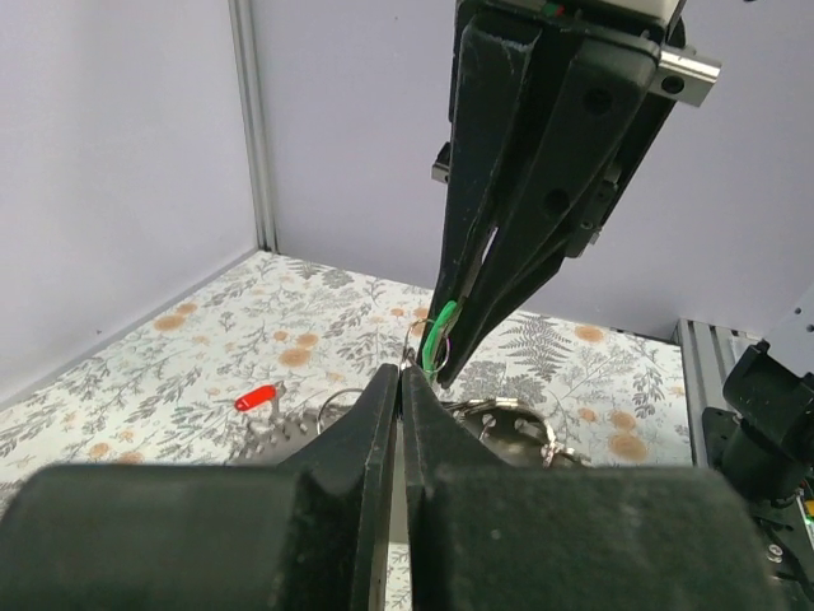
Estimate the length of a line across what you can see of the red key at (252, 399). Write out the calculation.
Real size ≈ 4.7 cm
Endpoints: (235, 408), (275, 389)
Apparent size = √((275 - 235)² + (408 - 389)²) = 44 px
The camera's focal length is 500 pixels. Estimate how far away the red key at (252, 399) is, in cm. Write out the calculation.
Depth = focal length × real size / apparent size = 500 × 4.7 / 44 = 53.4 cm
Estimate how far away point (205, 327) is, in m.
0.687
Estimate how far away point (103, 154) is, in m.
0.614
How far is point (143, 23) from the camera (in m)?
0.624
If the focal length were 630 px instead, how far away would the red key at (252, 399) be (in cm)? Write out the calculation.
Depth = focal length × real size / apparent size = 630 × 4.7 / 44 = 67.3 cm
